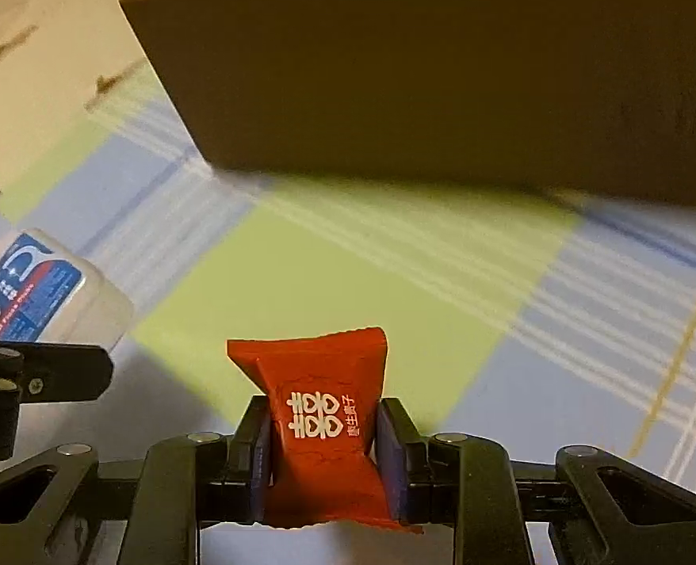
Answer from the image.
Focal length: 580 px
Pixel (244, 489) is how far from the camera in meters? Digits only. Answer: 0.097
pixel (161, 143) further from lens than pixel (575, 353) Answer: Yes.
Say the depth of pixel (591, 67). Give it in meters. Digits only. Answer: 0.209
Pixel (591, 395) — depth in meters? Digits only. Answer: 0.215
